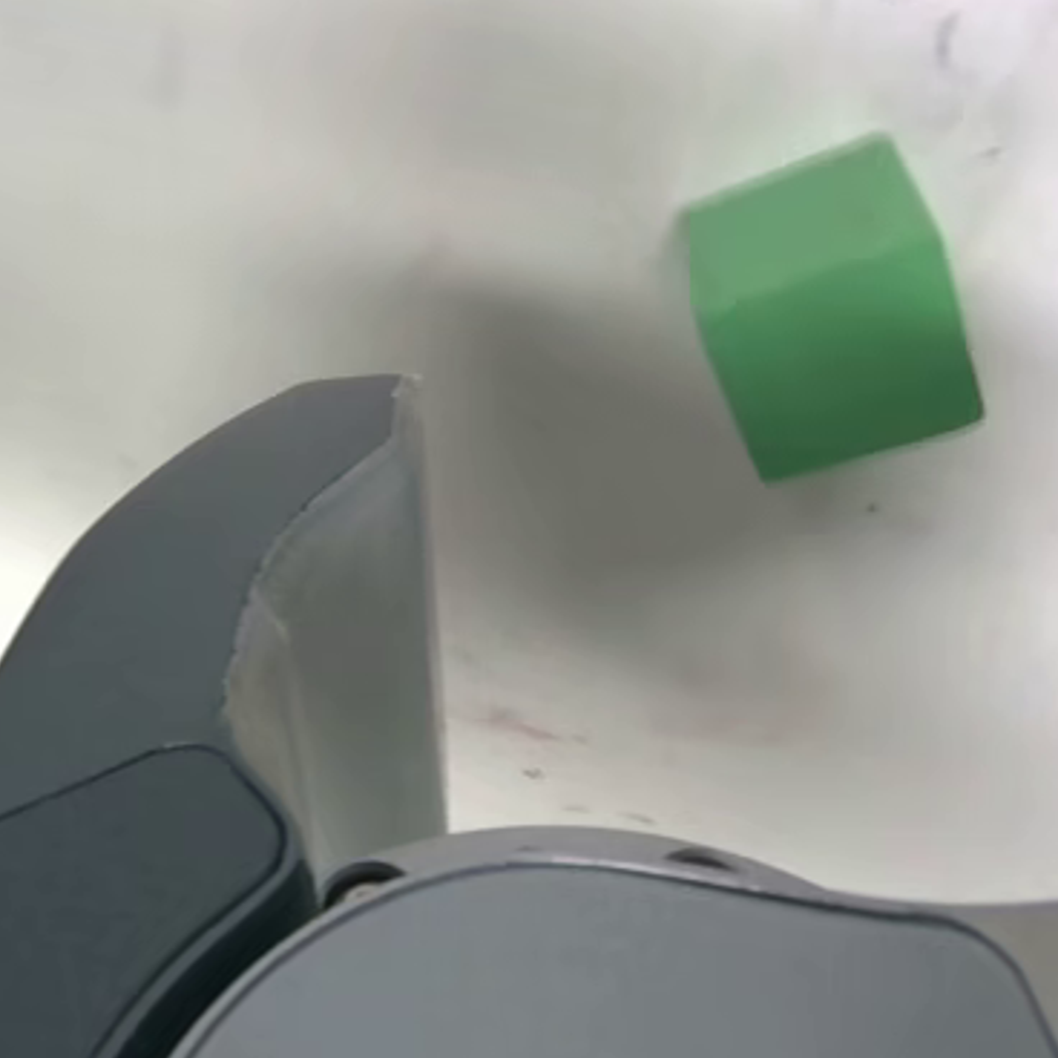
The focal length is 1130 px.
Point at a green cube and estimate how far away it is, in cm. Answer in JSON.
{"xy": [820, 274], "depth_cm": 17.8}
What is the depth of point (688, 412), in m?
0.24
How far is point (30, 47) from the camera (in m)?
0.21
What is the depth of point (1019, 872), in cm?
33.3
